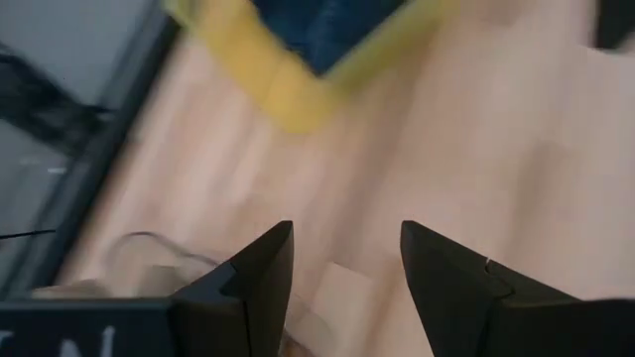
Identify whether the end effector should move up or down in the wrist image to point at the yellow bin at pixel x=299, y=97.
=> up
Does the yellow bin appear on the right-hand side relative to the gripper? Return a boolean.
=> false
Depth reading at the yellow bin? (Unit: cm) Round it.
=> 33cm
